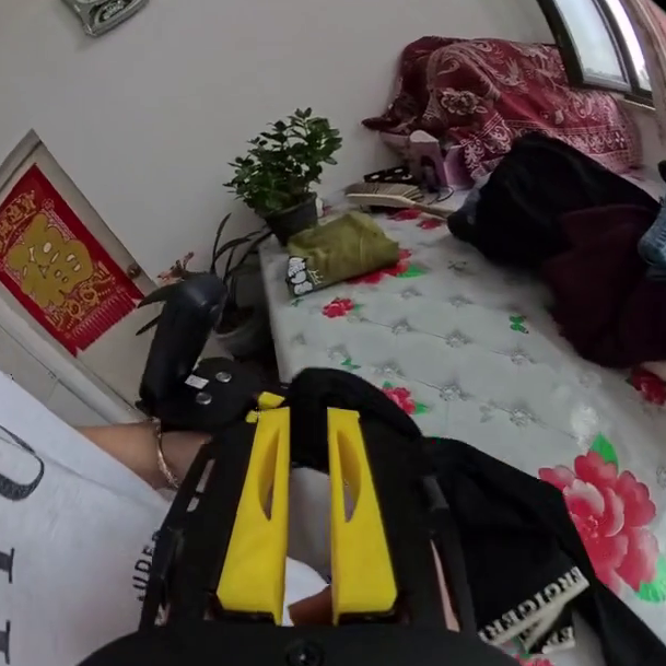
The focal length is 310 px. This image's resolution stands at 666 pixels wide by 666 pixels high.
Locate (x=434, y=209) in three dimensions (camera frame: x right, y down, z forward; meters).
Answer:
(0.393, -0.491, 1.157)

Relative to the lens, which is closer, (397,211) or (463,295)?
(463,295)

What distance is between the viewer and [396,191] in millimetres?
1318

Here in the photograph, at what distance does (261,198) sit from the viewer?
1.17 meters

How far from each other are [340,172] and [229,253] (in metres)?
0.75

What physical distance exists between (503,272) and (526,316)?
193mm

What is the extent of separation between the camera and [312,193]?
4.123ft

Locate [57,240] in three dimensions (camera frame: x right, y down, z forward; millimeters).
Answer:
(-1653, -719, 1437)

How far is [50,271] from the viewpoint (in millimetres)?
1487

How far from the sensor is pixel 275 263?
4.283 ft

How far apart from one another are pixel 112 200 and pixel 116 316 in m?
0.81

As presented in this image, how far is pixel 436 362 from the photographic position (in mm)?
622

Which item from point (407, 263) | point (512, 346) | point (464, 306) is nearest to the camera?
point (512, 346)

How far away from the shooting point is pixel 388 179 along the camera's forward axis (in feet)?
4.80

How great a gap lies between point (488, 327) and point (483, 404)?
8.38 inches

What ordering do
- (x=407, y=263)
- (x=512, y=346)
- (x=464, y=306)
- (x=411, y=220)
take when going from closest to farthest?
(x=512, y=346) → (x=464, y=306) → (x=407, y=263) → (x=411, y=220)

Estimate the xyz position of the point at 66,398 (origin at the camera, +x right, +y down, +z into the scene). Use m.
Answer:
(-1.805, 0.325, 1.558)

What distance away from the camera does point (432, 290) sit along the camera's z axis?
2.681 ft

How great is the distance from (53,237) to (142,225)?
0.68 meters

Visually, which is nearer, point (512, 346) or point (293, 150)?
point (512, 346)

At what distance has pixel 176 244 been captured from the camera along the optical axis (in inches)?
61.91

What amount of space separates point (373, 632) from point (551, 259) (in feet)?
2.47

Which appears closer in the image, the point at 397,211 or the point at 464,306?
the point at 464,306
